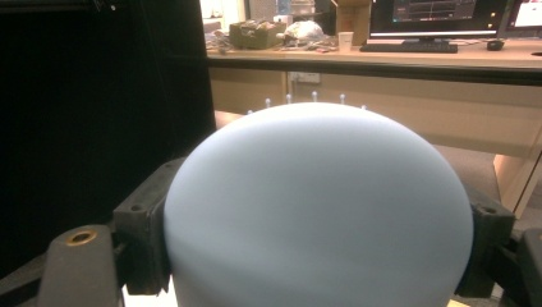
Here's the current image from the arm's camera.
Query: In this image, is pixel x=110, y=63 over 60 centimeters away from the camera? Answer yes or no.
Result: Yes.
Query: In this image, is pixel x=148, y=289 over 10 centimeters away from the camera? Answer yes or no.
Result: No.
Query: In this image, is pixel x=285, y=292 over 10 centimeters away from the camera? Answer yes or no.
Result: No.
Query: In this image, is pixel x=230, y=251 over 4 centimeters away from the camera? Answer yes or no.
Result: Yes.
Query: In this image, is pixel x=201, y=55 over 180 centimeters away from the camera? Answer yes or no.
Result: No.
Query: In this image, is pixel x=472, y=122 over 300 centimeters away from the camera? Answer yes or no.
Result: No.
